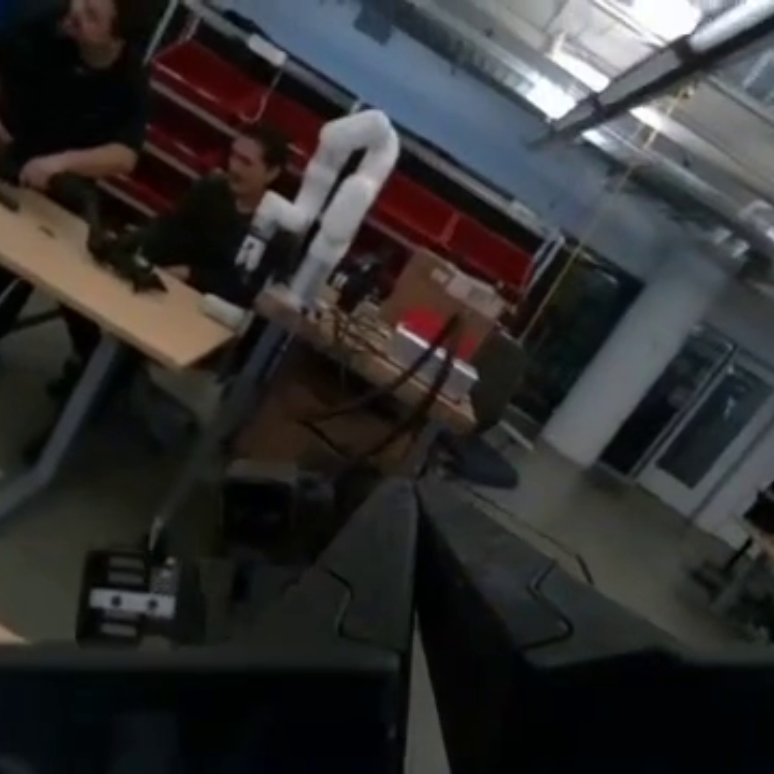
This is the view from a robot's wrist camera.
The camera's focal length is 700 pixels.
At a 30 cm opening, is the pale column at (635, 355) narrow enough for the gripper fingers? No
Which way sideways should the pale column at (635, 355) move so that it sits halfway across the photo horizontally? Left
